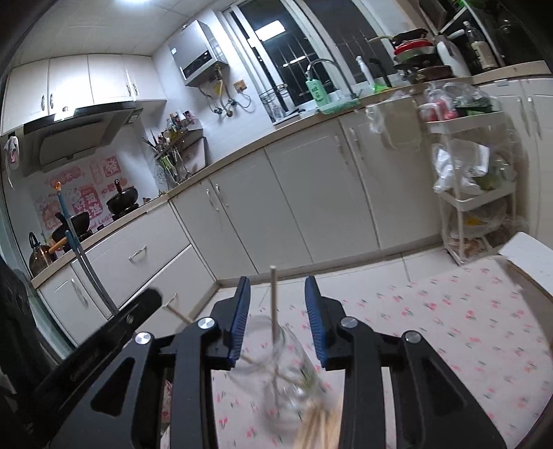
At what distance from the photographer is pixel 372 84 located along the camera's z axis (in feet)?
3.55

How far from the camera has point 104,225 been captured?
1253 millimetres

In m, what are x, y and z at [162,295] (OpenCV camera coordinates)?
(-0.680, 0.378, 1.085)

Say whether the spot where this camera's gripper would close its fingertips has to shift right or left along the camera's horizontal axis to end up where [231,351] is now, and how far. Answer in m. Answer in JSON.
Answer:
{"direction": "left", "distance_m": 0.019}

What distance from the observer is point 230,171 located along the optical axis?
1.08m

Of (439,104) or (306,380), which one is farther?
(439,104)

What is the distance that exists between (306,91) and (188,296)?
1.66 meters

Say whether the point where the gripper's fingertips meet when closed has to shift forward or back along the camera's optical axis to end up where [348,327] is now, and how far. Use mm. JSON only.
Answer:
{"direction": "back", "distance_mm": 54}

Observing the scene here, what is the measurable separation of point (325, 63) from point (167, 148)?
57.22 inches

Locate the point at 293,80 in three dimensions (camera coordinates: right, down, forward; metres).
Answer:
(0.118, -1.137, 1.301)

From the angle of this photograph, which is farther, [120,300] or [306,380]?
[120,300]

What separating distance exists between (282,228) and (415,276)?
0.72 m

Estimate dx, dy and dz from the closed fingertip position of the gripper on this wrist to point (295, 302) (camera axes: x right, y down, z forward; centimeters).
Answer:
(8.7, 32.9, 93.0)

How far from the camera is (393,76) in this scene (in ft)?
3.37

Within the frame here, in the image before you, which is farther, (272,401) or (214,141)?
(214,141)

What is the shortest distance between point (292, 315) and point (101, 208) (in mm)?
1713

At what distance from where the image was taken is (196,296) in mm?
1324

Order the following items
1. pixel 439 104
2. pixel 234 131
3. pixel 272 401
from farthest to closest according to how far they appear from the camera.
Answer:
pixel 234 131
pixel 439 104
pixel 272 401

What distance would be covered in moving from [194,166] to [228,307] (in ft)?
5.79

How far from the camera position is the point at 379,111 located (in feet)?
2.04

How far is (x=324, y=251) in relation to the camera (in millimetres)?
1133

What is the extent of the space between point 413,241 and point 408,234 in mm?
53

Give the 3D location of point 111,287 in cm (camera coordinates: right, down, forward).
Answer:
(-84.7, 28.2, 81.1)

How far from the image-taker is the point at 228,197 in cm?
115.3

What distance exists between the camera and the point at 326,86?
1264 millimetres

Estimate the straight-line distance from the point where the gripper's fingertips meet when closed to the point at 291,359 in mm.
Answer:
95

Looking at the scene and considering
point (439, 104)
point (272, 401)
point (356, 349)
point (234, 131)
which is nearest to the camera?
point (356, 349)
